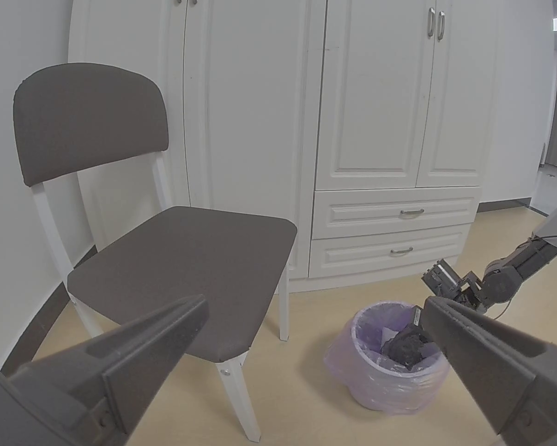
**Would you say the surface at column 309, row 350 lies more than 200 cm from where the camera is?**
No.

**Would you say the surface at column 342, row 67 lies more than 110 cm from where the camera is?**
No.

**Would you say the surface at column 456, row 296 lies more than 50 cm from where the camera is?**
No.

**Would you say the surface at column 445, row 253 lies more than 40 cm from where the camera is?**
Yes.

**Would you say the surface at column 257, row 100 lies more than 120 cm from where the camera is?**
No.

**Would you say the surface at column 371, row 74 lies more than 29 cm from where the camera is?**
Yes.

